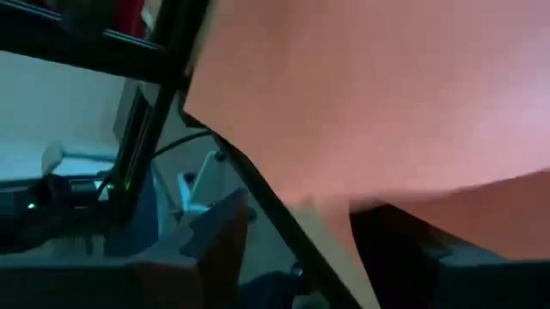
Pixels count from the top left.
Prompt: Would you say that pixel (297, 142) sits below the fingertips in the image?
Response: No.

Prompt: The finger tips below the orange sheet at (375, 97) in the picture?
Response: Yes.

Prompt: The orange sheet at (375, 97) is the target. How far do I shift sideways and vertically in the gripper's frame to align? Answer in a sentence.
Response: Go 4.8 cm right and 3.0 cm up.

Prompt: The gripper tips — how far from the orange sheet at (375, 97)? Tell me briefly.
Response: Estimated at 8.9 cm.

